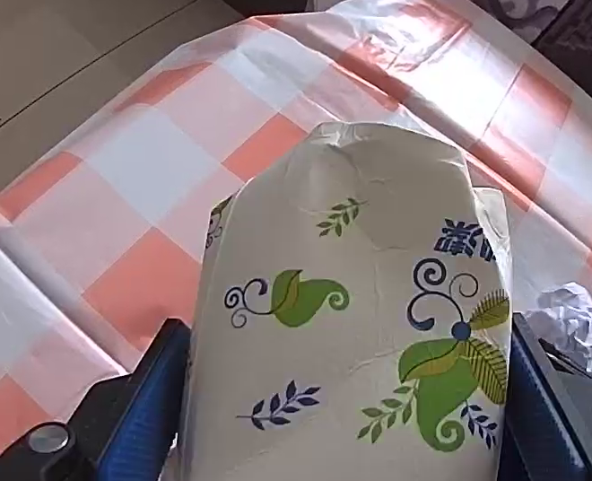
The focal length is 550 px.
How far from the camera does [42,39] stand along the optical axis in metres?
0.644

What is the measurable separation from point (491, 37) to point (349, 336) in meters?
0.433

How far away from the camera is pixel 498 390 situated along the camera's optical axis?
0.093 meters

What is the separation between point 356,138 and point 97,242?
0.205m

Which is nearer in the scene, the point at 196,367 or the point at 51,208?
the point at 196,367

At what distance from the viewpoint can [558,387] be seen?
0.087 m

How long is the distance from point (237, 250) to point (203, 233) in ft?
0.625

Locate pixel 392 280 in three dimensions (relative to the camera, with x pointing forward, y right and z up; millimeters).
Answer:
(97, 17, -7)

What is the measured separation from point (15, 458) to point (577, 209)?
386 millimetres

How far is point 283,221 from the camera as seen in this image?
0.104 metres

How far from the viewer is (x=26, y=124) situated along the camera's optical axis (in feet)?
1.927

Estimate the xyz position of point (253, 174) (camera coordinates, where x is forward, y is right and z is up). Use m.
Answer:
(0.318, -0.025, 0.038)

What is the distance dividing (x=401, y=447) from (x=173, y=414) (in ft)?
0.145

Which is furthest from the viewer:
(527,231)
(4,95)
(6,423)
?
(4,95)

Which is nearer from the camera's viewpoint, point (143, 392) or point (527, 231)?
point (143, 392)

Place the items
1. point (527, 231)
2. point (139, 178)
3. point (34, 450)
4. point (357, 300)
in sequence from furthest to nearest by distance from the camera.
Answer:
point (527, 231) > point (139, 178) > point (357, 300) > point (34, 450)

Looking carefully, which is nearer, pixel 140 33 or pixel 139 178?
pixel 139 178

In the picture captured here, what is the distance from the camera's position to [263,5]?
67.1 cm

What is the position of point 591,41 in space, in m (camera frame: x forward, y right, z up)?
(0.442, 0.277, 0.184)

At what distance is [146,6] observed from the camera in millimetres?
715

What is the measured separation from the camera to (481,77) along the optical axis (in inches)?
15.98

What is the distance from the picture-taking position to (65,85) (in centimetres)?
62.4

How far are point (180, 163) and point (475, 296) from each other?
0.240 m
